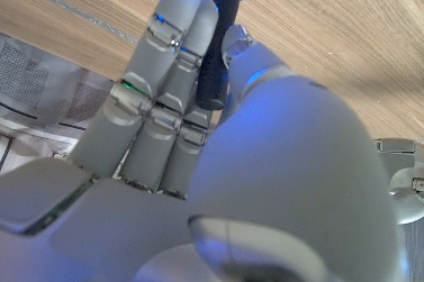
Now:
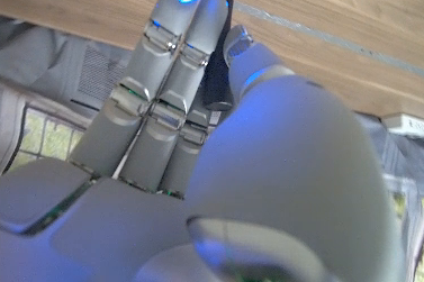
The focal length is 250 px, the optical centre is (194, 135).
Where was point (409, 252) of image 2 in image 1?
hidden
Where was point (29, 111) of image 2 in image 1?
out of view
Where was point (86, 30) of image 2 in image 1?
[4, 28]
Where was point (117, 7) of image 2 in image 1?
[34, 17]
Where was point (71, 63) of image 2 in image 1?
out of view
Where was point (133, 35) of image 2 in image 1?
[53, 43]
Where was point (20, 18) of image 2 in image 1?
out of view
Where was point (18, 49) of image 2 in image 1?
out of view
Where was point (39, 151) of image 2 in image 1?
out of view
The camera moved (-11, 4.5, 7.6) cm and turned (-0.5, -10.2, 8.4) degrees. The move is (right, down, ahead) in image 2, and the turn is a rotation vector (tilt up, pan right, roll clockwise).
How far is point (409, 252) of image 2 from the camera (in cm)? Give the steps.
Match in image 1: hidden, so can't triangulate
Depth by eye ≈ 83.1 cm
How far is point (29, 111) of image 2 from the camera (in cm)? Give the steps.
Match in image 1: out of view, so can't triangulate
Depth by eye ≈ 50.5 cm
